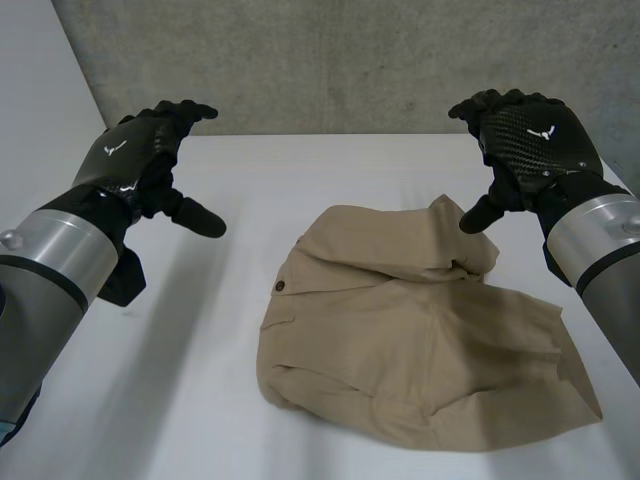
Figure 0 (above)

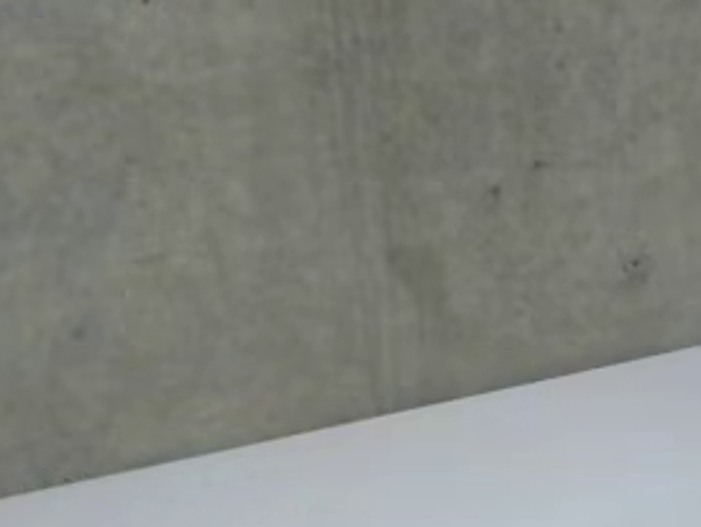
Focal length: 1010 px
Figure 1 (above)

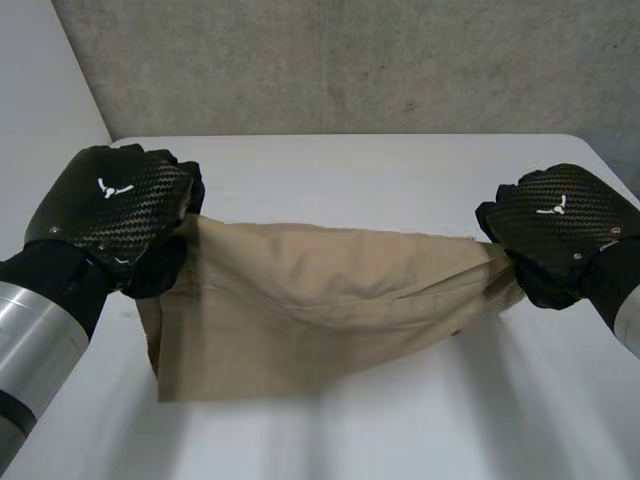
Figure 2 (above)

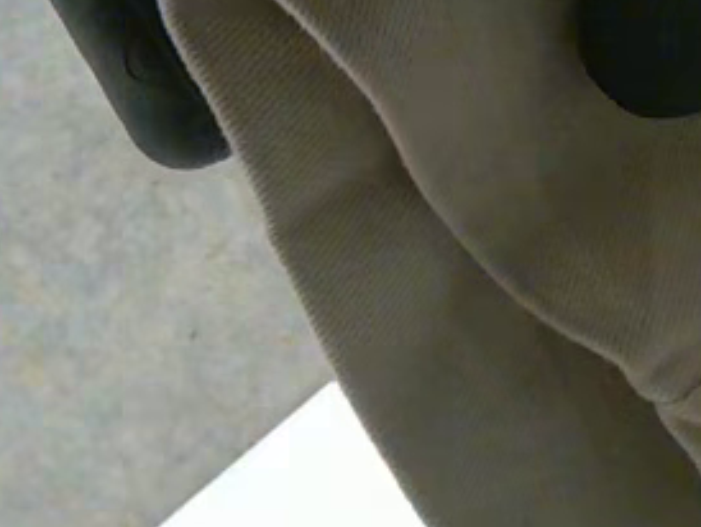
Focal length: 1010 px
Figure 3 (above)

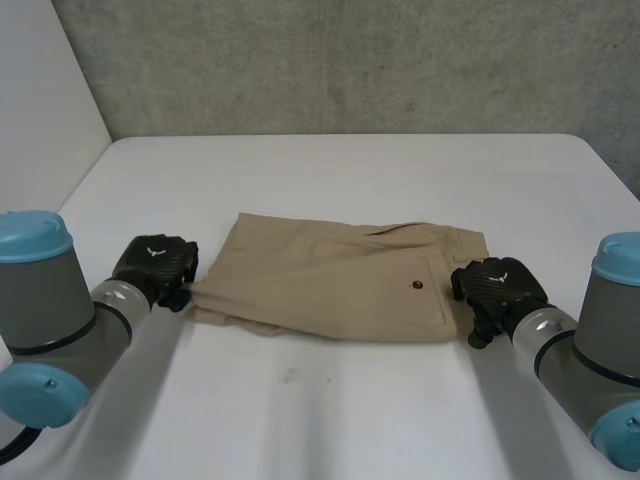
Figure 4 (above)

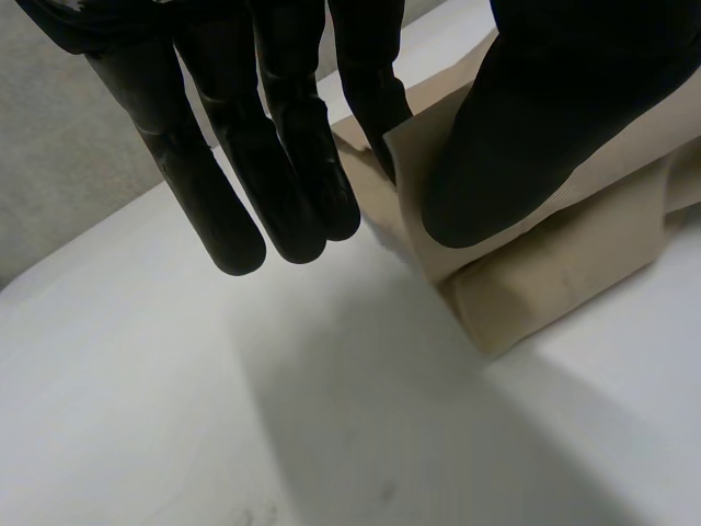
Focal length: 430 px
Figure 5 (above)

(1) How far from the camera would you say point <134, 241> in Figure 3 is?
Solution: About 782 millimeters.
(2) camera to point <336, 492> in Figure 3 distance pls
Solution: About 704 millimeters.
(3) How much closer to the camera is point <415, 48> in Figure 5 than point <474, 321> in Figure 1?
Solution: 194 millimeters.
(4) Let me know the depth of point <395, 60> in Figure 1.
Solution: About 721 millimeters.
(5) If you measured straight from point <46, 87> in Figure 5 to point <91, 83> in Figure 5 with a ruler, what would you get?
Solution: About 49 millimeters.
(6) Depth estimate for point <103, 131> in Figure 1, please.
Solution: About 686 millimeters.
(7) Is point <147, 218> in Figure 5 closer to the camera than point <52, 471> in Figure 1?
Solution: Yes.
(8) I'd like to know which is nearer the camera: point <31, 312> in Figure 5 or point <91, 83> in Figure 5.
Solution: Point <31, 312> in Figure 5.
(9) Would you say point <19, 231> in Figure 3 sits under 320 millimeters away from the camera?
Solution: No.
